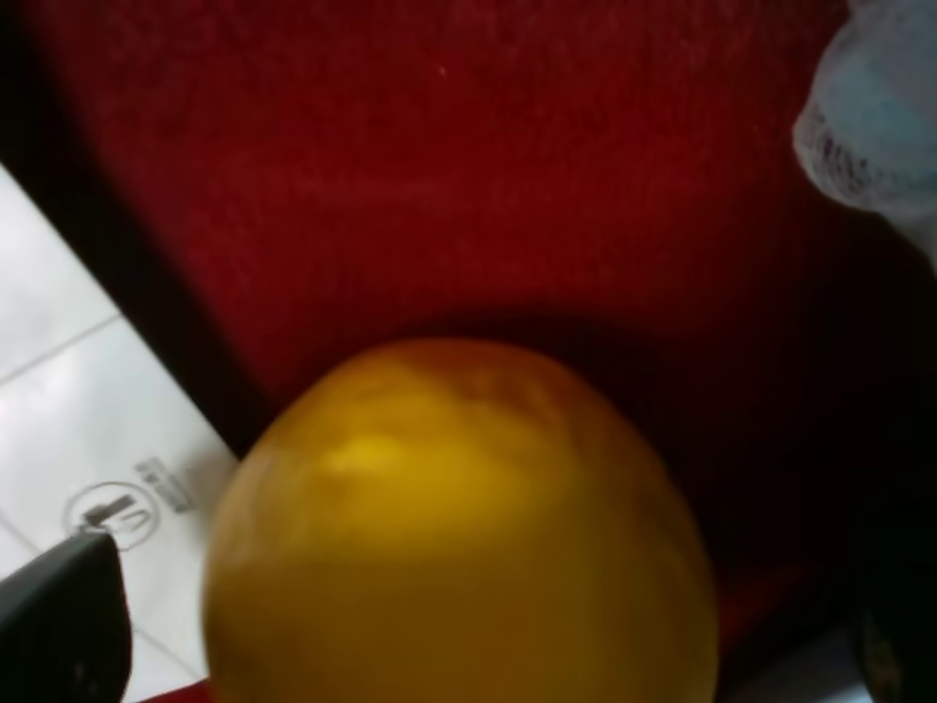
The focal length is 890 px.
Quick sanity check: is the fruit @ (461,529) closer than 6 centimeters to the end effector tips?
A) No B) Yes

B

